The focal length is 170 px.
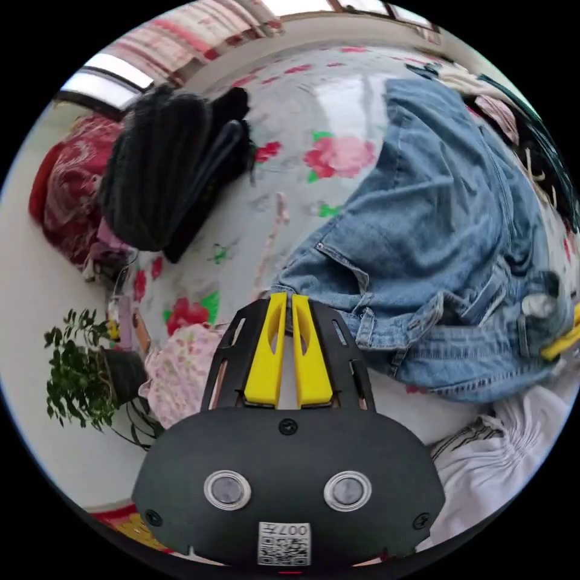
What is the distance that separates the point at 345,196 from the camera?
297 mm

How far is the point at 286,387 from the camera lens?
0.30 m

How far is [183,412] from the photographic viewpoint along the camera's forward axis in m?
0.31

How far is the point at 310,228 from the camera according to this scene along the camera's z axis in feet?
1.03

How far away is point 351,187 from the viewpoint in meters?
0.29

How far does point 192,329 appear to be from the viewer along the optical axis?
1.140 feet
